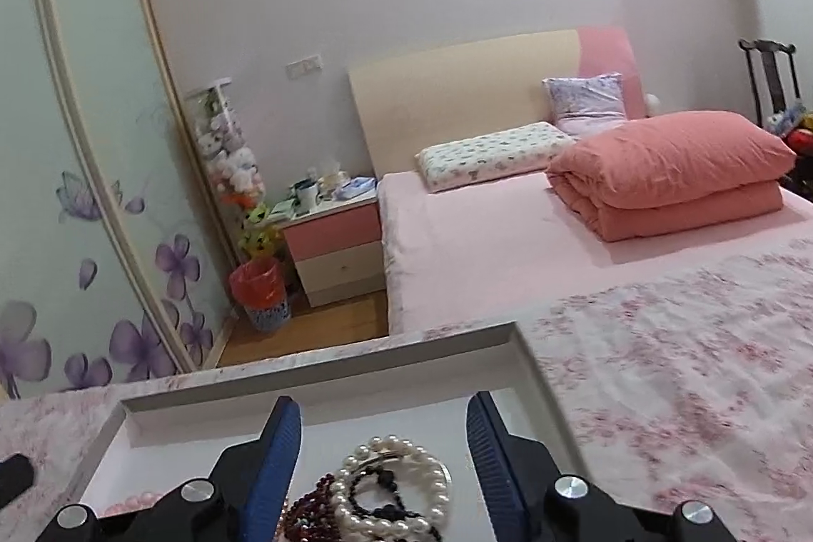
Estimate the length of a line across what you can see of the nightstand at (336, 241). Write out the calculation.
True size ≈ 46.4 cm
Endpoints: (325, 201), (351, 297)
Size in the image = √((351 - 325)² + (297 - 201)²) = 99 px
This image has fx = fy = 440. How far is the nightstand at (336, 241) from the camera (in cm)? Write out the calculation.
Distance from the camera = focal length × true size / size in the image = 440 × 46.4 / 99 = 206.2 cm
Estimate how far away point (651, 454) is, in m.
0.197
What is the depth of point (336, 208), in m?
1.890
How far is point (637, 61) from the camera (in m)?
1.867
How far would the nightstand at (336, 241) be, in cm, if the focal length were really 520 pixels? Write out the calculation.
Distance from the camera = focal length × true size / size in the image = 520 × 46.4 / 99 = 243.7 cm
